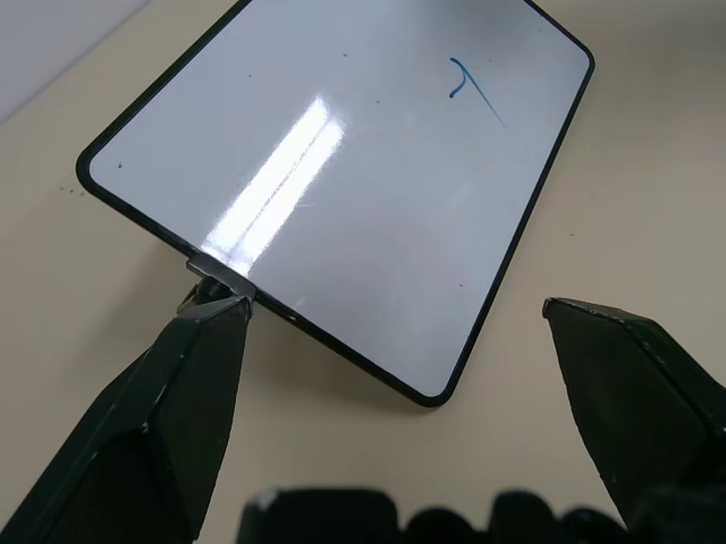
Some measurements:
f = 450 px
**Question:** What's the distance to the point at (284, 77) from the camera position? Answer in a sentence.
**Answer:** The depth of the point at (284, 77) is 213 mm.

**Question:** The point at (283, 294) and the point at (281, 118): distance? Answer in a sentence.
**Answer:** The point at (283, 294) and the point at (281, 118) sit about 82 mm from each other.

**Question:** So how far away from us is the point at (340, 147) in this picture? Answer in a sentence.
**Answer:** Along the camera's viewing axis, the point at (340, 147) is 217 mm out.

